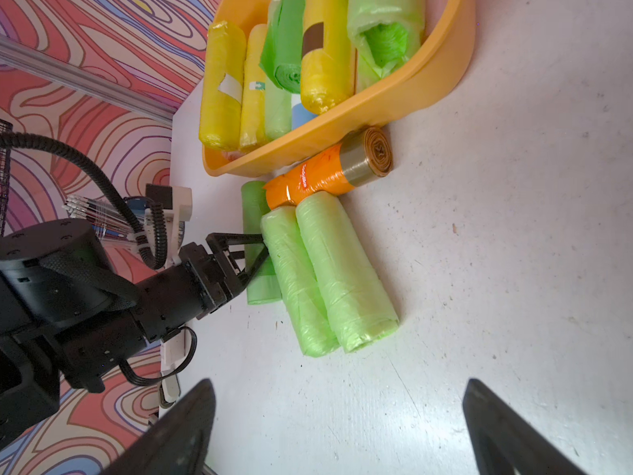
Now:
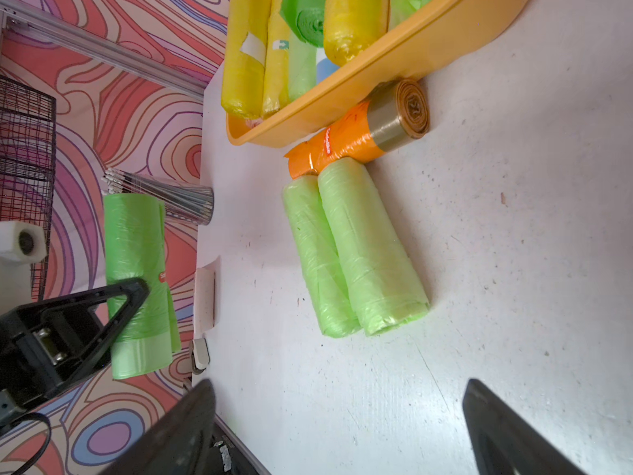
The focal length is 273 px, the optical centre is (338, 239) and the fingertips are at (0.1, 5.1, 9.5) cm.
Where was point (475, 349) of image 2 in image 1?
[439, 358]
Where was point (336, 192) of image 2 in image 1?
[314, 222]
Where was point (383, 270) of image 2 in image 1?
[358, 292]
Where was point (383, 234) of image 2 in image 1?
[357, 259]
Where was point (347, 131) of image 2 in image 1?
[322, 169]
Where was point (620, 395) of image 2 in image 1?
[548, 386]
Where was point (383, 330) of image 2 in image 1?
[359, 347]
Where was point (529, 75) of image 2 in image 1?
[469, 130]
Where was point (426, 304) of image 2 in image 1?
[396, 320]
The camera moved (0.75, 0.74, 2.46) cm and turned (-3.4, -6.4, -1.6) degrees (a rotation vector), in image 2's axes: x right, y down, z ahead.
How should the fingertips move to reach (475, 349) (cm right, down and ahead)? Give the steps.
In image 1: (439, 358)
Lens distortion: small
With the camera's turn undone = (439, 358) rotated by (3.4, 6.4, 1.6) degrees = (469, 348)
Disparity in x = 469 - 475 = -6 px, too small to triangulate
Depth ~ 18.8 cm
Right of the camera ~ 9.5 cm
Down from the camera ~ 7.1 cm
Offset = (right, down, depth) - fingertips = (9.5, 7.1, 18.8) - (0.1, 5.1, 9.5) = (9.4, 2.0, 9.3) cm
If I closed now, would that point be between the fingertips? no
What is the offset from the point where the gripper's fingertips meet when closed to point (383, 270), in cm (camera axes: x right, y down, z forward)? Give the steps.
In image 1: (358, 292)
Lens distortion: small
With the camera's turn undone = (358, 292) rotated by (3.4, 6.4, 1.6) degrees = (387, 277)
Disparity in y = 277 - 270 = 7 px, too small to triangulate
Depth ~ 20.1 cm
Right of the camera ~ 3.3 cm
Down from the camera ~ 2.1 cm
Offset = (right, down, depth) - fingertips = (3.3, 2.1, 20.1) - (0.1, 5.1, 9.5) = (3.2, -3.0, 10.6) cm
If I closed now, would that point be between the fingertips? no
